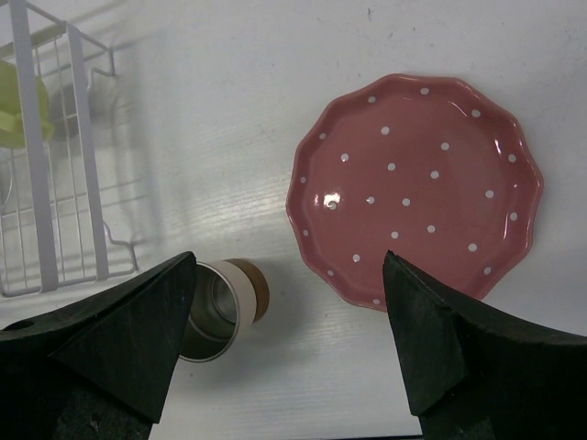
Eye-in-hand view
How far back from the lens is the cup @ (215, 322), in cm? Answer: It's 33.2 cm away.
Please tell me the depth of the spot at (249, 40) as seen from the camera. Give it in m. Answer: 0.356 m or so.
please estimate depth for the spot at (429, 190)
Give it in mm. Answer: I'd say 297 mm.
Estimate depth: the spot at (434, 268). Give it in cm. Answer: The depth is 29.5 cm.
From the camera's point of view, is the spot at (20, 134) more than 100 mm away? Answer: yes
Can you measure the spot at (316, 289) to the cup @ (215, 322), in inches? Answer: I'd say 3.9 in.
